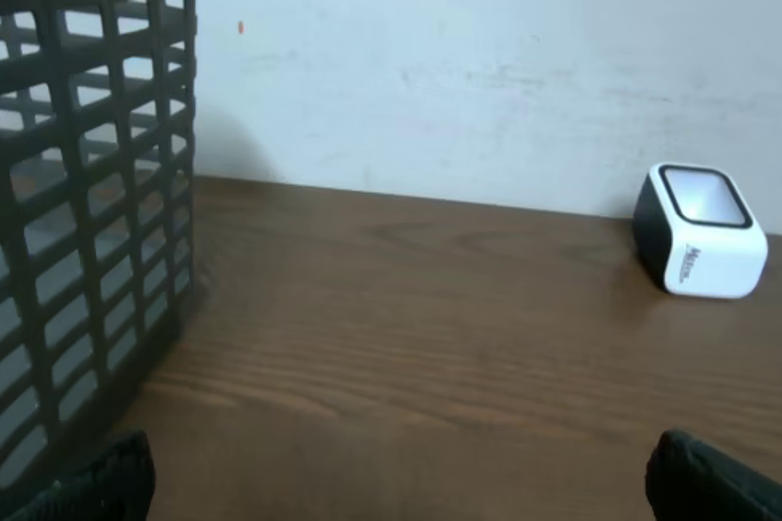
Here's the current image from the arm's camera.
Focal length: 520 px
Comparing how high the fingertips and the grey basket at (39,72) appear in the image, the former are lower.
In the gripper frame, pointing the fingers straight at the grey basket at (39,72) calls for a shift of 4.9 inches to the left and 2.2 inches up.
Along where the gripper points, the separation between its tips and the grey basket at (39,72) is 4.7 inches.
